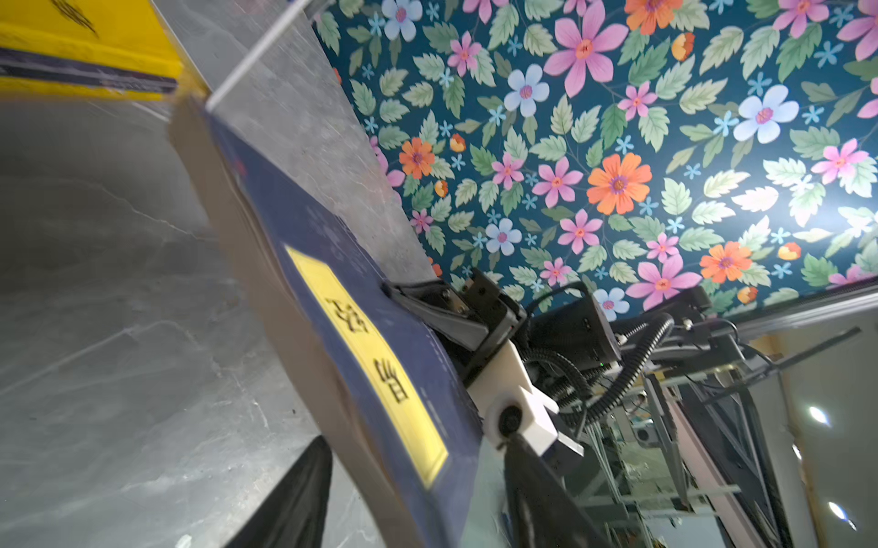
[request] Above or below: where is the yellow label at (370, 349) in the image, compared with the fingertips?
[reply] Above.
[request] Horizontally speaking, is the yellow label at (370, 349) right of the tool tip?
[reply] no
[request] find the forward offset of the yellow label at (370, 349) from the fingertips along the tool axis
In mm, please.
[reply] Approx. 34 mm.
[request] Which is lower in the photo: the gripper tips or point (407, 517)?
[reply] Point (407, 517).
